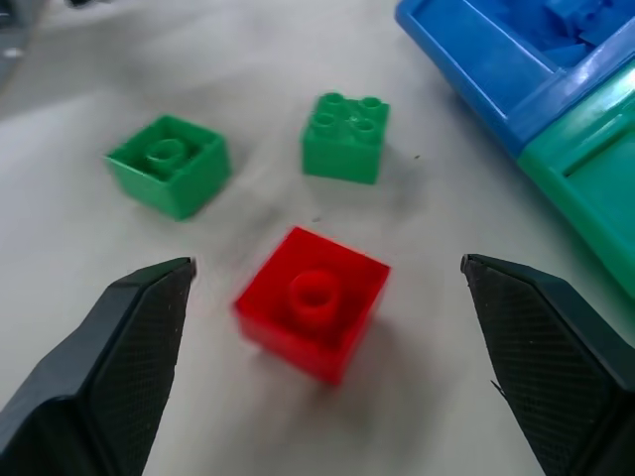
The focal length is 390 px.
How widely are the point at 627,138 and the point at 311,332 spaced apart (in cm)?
10.9

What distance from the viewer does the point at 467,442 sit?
0.103 metres

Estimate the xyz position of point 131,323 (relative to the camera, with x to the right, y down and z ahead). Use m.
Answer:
(-0.031, 0.015, 0.066)

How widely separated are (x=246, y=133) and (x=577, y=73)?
0.137 meters

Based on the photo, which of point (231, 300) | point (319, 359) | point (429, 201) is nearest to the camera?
point (319, 359)

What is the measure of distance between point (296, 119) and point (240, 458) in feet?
0.505

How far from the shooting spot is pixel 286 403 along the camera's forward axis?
0.363ft

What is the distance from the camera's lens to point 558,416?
67mm

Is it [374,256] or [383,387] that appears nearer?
[383,387]

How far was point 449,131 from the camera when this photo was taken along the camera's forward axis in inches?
7.45

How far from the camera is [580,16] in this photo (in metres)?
0.205

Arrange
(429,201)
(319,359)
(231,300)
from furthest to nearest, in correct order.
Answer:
1. (429,201)
2. (231,300)
3. (319,359)

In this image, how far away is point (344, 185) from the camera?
0.553 ft

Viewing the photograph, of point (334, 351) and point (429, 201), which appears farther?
point (429, 201)

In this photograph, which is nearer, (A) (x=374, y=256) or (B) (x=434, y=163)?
(A) (x=374, y=256)

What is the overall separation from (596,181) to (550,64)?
47mm

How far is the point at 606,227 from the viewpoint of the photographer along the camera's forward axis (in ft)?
0.368

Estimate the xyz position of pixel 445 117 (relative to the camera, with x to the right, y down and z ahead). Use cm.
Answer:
(6.7, -6.0, 19.6)

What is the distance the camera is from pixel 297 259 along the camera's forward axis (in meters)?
0.116

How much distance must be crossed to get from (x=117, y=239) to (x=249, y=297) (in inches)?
2.93

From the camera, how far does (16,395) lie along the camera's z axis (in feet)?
0.178

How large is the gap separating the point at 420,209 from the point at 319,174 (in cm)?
4.5

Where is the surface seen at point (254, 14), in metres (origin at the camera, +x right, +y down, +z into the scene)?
(-0.042, -0.162, 0.283)
